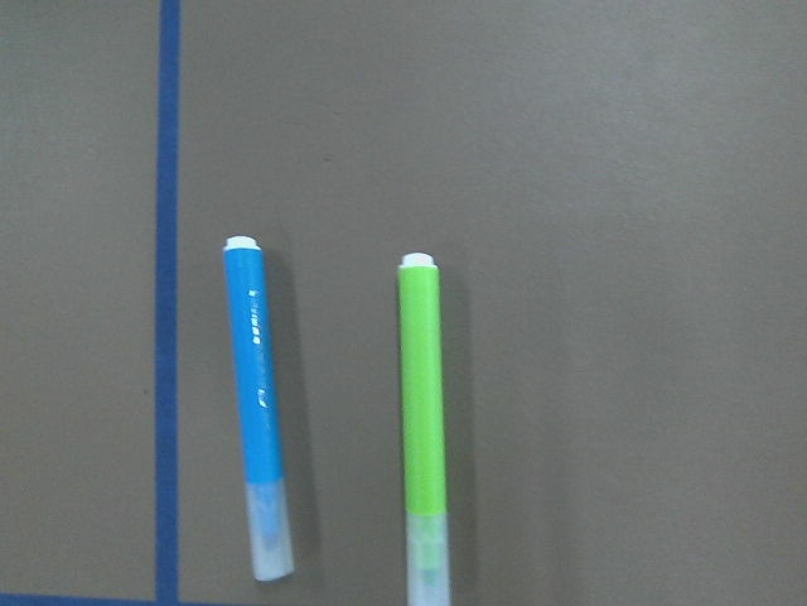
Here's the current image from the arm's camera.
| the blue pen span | 0.14 m |
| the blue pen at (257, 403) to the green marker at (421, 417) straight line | 0.07 m |
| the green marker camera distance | 0.22 m |
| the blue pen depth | 0.23 m |
